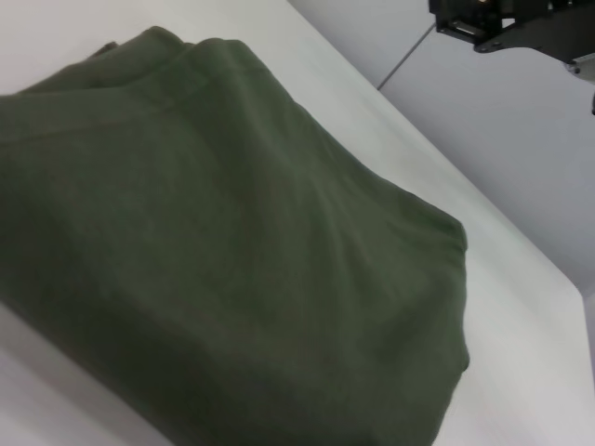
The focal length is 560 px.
Q1. what is distance between pixel (56, 368) and pixel (160, 209)
a: 63 mm
b: 29 mm
c: 14 mm
A1. a

Q2. what is distance between pixel (154, 306) and pixel (582, 293)
a: 757 mm
b: 1202 mm
c: 3028 mm
d: 1908 mm
A2. a

Q3. what is distance between pixel (451, 191) and pixel (492, 169)
a: 173 mm
b: 513 mm
c: 298 mm
A3. a

Q4. Depth to pixel (160, 209), please.
a: 296 mm
b: 203 mm
A4. b

Q5. depth of pixel (451, 191)
a: 410 mm
b: 665 mm
A5. b

Q6. Tell me the distance from the camera to pixel (492, 169).
a: 376 mm
b: 803 mm
A6. b

Q7. is pixel (56, 368) further away than 80 mm from cam
a: No
b: Yes
A7. b

Q8. Of pixel (533, 196) and pixel (154, 306), which sits deeper in the scene?
a: pixel (154, 306)
b: pixel (533, 196)
A8. b

